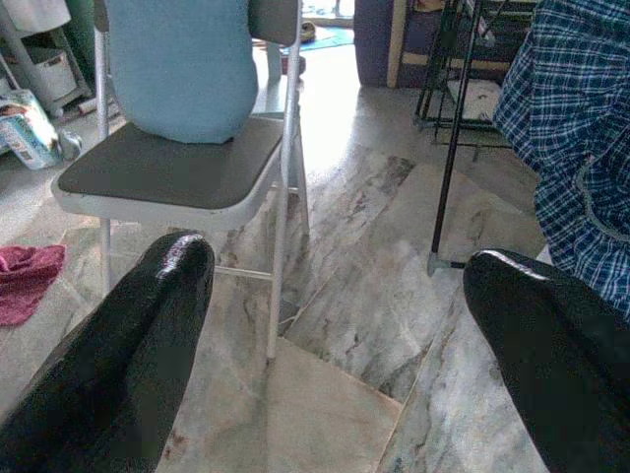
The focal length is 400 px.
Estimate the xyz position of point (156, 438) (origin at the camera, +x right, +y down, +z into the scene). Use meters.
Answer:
(-0.030, 0.036, 0.072)

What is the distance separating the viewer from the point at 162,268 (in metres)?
0.078

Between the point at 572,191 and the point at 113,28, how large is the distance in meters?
0.791

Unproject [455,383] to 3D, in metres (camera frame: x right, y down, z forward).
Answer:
(0.288, 0.313, 0.852)

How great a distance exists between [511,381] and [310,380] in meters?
0.820

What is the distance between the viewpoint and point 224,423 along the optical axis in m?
0.794

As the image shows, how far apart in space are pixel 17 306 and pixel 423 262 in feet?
3.364

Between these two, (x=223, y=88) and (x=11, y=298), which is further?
(x=11, y=298)

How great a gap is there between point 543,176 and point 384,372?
1.685 ft

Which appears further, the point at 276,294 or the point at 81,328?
the point at 276,294

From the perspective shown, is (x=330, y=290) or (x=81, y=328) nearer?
(x=81, y=328)

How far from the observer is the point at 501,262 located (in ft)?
0.289

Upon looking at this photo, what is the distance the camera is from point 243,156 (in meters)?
0.770

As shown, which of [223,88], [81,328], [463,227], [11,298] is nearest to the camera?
[81,328]

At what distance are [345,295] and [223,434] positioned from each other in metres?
0.419

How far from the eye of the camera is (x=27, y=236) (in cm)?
115.1

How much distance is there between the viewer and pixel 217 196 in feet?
2.216

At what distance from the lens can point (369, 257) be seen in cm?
111.2

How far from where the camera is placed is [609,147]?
468mm

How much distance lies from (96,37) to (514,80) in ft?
2.446

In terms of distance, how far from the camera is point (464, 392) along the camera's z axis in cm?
83.7

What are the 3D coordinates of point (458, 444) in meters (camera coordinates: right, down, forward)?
(0.264, 0.397, 0.764)

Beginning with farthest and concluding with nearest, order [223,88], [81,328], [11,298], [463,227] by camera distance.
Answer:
[463,227]
[11,298]
[223,88]
[81,328]
